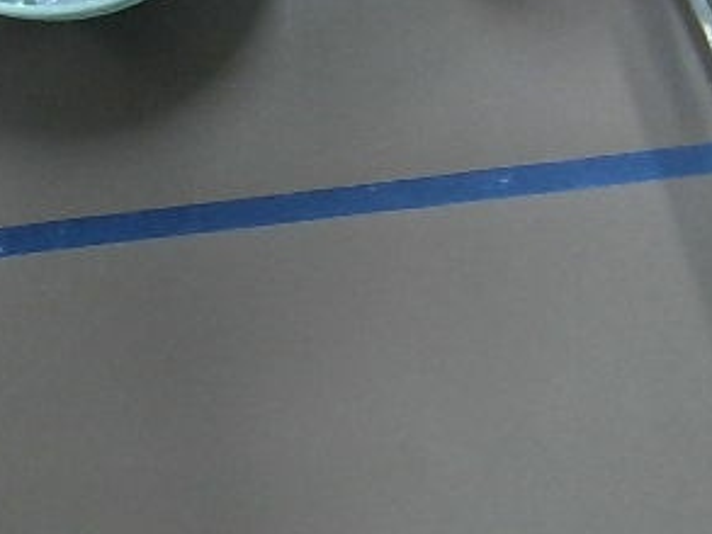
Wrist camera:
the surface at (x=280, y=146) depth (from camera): 37.4 centimetres
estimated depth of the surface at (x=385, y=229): 37.5 centimetres
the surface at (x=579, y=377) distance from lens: 37.7 centimetres
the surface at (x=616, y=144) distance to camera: 38.1 centimetres
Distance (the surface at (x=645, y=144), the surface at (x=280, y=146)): 11.9 centimetres
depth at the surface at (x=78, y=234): 37.0 centimetres
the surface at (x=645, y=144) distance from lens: 38.1 centimetres
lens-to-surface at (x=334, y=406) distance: 37.2 centimetres
